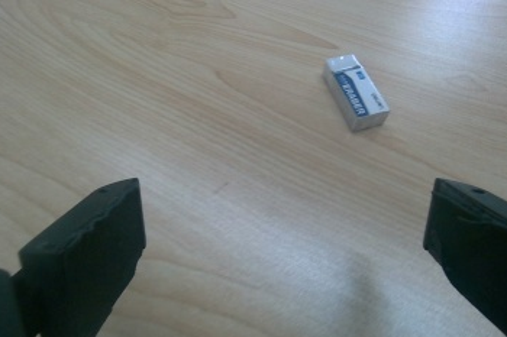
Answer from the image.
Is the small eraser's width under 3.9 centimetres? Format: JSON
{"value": true}
